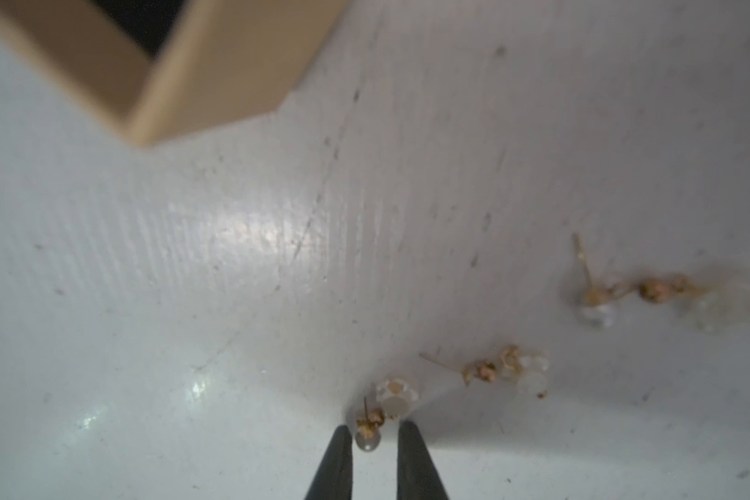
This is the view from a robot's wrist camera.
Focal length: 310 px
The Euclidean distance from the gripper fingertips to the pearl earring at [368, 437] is 3 millimetres.
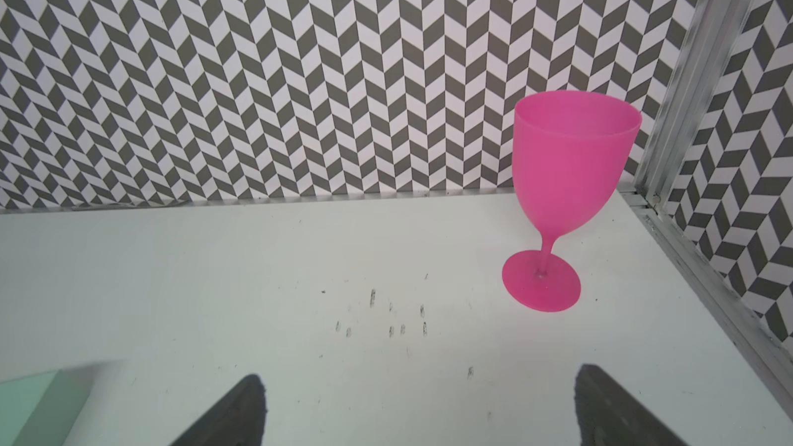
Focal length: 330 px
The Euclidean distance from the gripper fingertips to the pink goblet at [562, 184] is 196 millimetres.
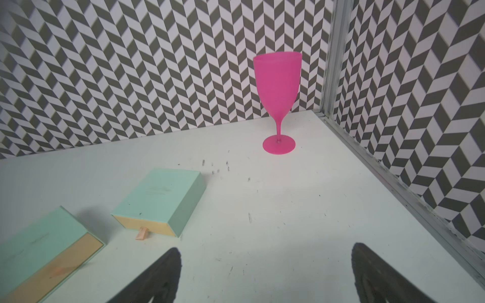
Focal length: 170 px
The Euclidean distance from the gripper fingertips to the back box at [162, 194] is 223 millimetres.
